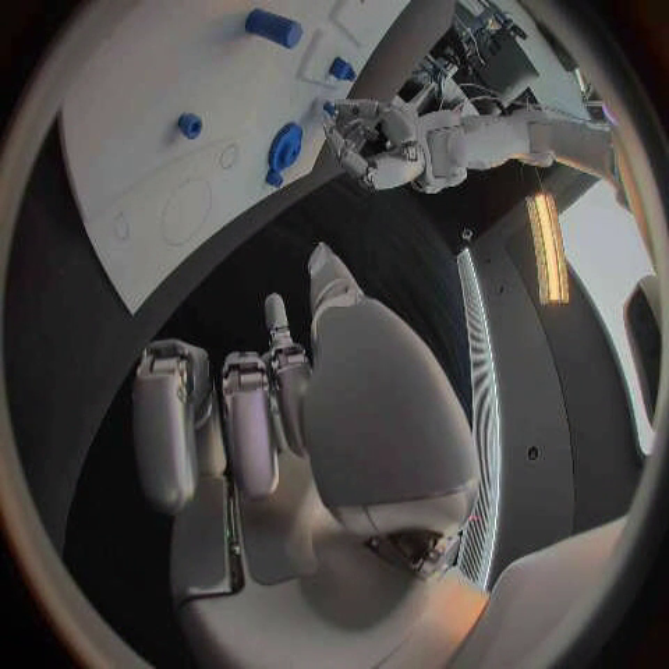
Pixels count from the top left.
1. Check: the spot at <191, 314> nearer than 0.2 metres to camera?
no
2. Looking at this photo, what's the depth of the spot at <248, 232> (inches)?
around 13.0 inches
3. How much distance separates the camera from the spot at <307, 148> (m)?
around 0.273 metres
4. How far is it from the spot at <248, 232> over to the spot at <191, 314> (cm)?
around 17.2 centimetres
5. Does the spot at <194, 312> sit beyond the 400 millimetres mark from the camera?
no
